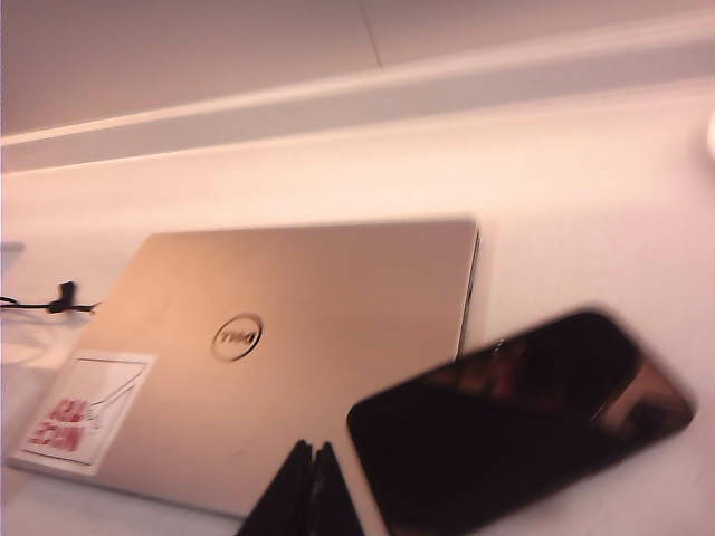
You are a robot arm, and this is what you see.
- In this photo, does the phone at pixel x=520, y=430 lie less than 10 cm from the point the shot was taken from? Answer in JSON.
- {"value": false}
- What's the z-distance of the spot at pixel x=332, y=314 from the camera, in centimetres? Roughly is fine. Answer in JSON.
- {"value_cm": 35}
- Looking at this photo, what's the depth of the spot at pixel x=314, y=22, in centimetres? Roughly is fine. Answer in JSON.
- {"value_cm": 48}
- Find the distance between the spot at pixel x=245, y=503 and the camera. I need it in centimetres. Roughly is fine. Answer in JSON.
- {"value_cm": 28}
- Looking at this photo, what's the depth of the spot at pixel x=205, y=246, in centimetres? Roughly is fine. Answer in JSON.
- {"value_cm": 45}
- If I drew a straight line from the phone at pixel x=520, y=430 to the spot at pixel x=205, y=246, how long would it be, in centimetres? Roughly is fine. Answer in JSON.
- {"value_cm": 31}
- which is deeper the spot at pixel x=67, y=350 or the spot at pixel x=53, y=267
Answer in JSON.
- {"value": "spot at pixel x=53, y=267"}
- Find the distance between the spot at pixel x=53, y=267 and the spot at pixel x=198, y=44. I need it in centimetres. Roughly is fine. Answer in JSON.
- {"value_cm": 29}
